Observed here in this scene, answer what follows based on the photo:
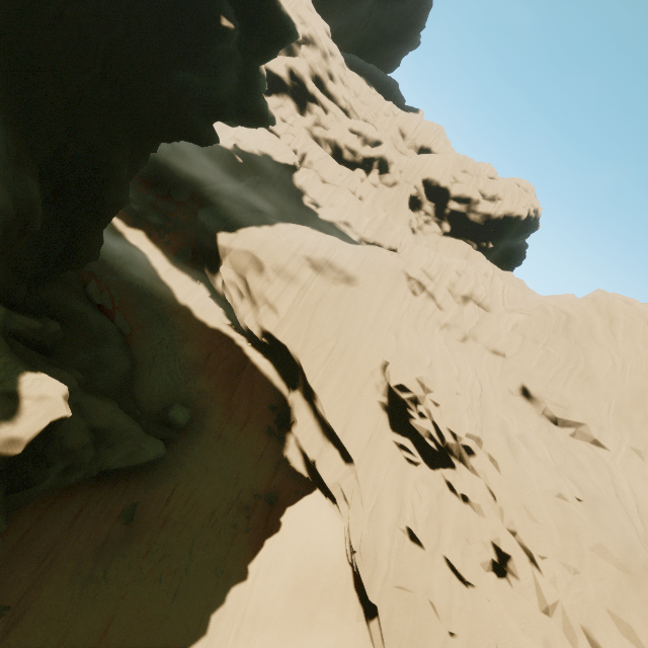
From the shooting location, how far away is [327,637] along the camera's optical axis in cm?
1474

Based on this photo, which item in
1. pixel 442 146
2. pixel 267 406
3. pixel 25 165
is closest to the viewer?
pixel 25 165

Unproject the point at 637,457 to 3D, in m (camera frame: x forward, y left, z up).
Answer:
(18.62, -18.01, -7.65)

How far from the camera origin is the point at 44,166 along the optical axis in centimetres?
1123

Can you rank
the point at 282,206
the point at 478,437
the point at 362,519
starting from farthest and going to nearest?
the point at 282,206
the point at 478,437
the point at 362,519

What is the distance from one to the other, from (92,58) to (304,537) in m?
22.9

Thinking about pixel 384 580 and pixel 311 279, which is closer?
pixel 384 580

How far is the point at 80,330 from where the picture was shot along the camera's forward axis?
15.8 meters

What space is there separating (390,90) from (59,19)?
177ft

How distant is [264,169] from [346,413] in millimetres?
22650

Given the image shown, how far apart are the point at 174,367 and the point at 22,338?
985cm

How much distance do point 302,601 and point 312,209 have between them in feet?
92.3

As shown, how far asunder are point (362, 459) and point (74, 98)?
69.0ft

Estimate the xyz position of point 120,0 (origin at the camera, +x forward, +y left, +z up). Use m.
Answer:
(10.59, 6.63, 10.57)

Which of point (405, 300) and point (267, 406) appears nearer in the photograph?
point (267, 406)

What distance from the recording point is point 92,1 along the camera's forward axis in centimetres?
1060

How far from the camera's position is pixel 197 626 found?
550 inches

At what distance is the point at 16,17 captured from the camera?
31.7 ft

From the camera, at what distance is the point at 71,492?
13.0 meters

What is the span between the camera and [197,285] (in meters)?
27.8

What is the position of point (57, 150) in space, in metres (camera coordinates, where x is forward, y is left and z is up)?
(11.38, 9.37, 6.10)

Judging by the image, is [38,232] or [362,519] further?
[362,519]

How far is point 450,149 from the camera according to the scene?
151ft
